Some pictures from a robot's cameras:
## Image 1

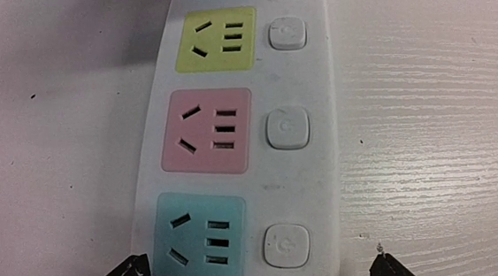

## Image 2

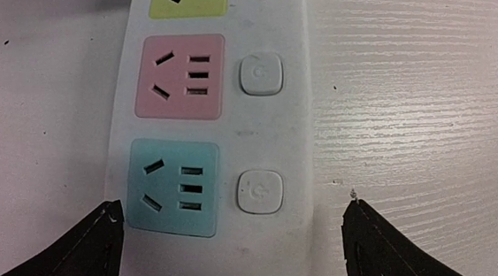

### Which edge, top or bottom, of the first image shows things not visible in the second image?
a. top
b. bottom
a.

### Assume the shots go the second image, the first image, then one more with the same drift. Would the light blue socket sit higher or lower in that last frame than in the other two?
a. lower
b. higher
a.

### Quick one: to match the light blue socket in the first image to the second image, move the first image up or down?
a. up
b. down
a.

